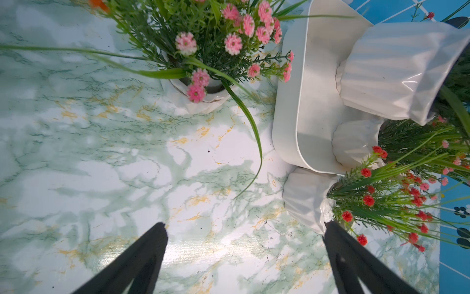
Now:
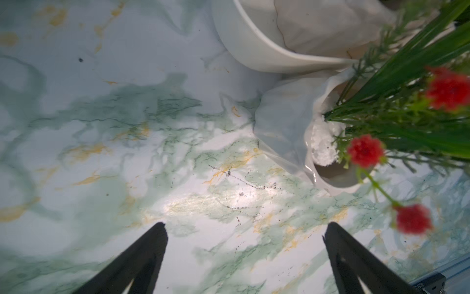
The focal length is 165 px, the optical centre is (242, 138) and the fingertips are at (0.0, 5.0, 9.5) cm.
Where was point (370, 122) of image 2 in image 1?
[347, 202]
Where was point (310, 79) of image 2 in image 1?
[319, 176]
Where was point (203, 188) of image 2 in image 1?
[250, 230]
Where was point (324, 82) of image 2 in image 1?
[328, 181]
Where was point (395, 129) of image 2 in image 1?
[356, 209]
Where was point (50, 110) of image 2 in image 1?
[189, 175]
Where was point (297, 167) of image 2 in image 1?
[314, 222]
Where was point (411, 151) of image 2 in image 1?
[365, 218]
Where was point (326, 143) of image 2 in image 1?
[327, 209]
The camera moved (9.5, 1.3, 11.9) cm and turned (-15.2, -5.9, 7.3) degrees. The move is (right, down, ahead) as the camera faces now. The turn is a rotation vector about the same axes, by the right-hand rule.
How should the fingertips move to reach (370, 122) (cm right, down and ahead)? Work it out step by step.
Match in image 1: (347, 202)
Lens distortion: small, but non-square pixels can throw off triangulation
Estimated depth ≈ 9.5 cm
Right of the camera = (x - centre x) × depth / focal length = (370 - 242) × 9.5 / 165 = 7.4 cm
Down from the camera = (y - centre y) × depth / focal length = (122 - 138) × 9.5 / 165 = -0.9 cm
Offset = (right, down, depth) - fingertips = (7.4, -0.9, 9.5) - (0.0, 5.0, 9.5) = (7.4, -5.9, 0.0) cm
Would the fingertips close on that exact spot? no
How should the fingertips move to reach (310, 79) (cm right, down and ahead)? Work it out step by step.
Match in image 1: (319, 176)
Lens distortion: small, but non-square pixels can throw off triangulation
Estimated depth ≈ 11.8 cm
Right of the camera ≈ 4.9 cm
Down from the camera ≈ -3.9 cm
Offset = (right, down, depth) - fingertips = (4.9, -3.9, 11.8) - (0.0, 5.0, 9.5) = (4.9, -8.9, 2.3) cm
Would the fingertips close on that exact spot? no
